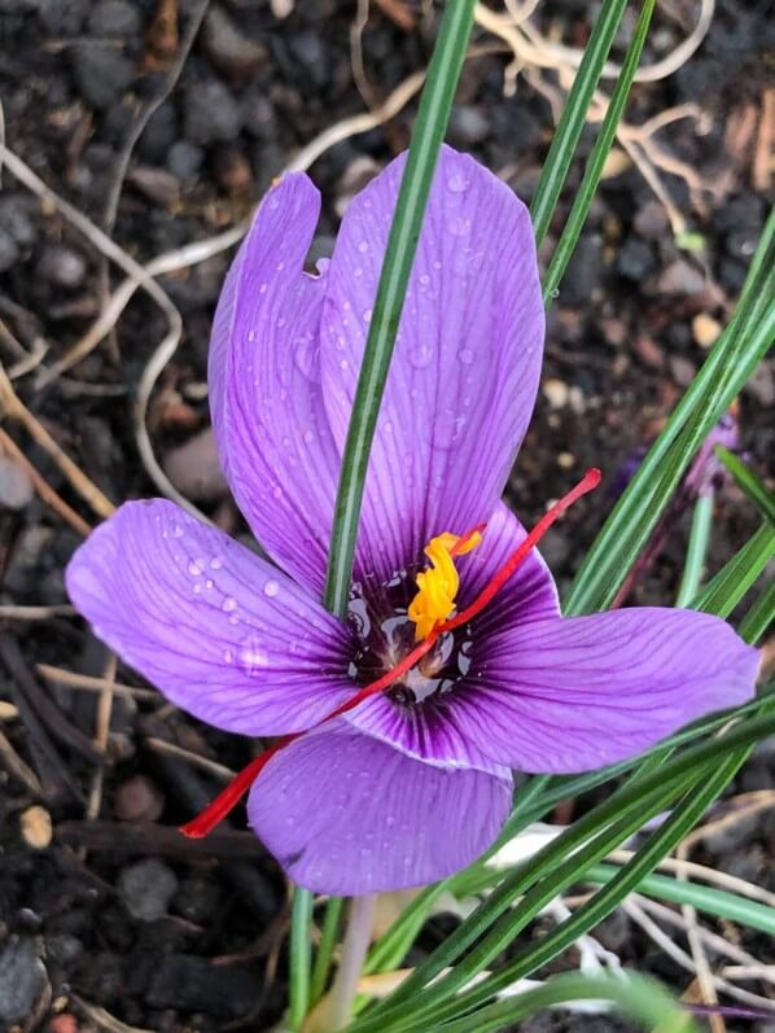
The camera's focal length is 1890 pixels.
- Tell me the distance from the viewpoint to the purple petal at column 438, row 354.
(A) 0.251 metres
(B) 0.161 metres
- (B)
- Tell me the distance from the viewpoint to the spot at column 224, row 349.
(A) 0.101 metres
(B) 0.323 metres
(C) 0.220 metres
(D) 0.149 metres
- (D)
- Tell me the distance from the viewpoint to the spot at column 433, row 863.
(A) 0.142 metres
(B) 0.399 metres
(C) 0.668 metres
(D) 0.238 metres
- (A)
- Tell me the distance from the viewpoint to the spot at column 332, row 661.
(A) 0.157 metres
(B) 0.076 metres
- (A)
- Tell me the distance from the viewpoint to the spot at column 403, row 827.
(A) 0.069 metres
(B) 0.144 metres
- (B)
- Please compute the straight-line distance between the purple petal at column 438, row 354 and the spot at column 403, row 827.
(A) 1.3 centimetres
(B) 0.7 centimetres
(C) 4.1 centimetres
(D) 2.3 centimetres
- (C)
